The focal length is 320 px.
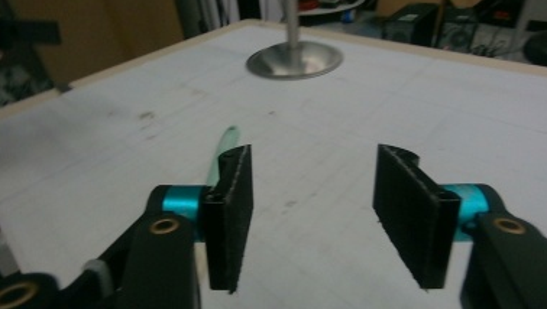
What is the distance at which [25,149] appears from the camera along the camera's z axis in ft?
1.170

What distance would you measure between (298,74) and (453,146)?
0.729 ft

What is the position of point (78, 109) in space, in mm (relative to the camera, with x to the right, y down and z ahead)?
(-260, -61, 426)

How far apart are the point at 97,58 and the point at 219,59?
1.550 meters

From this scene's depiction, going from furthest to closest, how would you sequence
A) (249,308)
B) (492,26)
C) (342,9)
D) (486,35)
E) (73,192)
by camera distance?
1. (342,9)
2. (492,26)
3. (486,35)
4. (73,192)
5. (249,308)

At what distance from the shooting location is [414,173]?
77 millimetres

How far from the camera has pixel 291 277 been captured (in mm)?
196

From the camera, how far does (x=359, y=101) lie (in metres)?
0.364

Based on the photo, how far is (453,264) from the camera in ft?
0.625

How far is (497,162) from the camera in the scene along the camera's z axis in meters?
0.260

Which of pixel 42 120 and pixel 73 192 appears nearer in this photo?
pixel 73 192

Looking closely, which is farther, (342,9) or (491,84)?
(342,9)

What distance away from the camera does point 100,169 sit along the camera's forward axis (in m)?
0.309

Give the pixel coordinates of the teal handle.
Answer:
(223, 148)

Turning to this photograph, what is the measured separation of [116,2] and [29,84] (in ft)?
2.633

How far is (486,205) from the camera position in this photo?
72mm

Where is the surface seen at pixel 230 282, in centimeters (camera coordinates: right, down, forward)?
(-1.0, 3.0, 7.4)

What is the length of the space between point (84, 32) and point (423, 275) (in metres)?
2.000
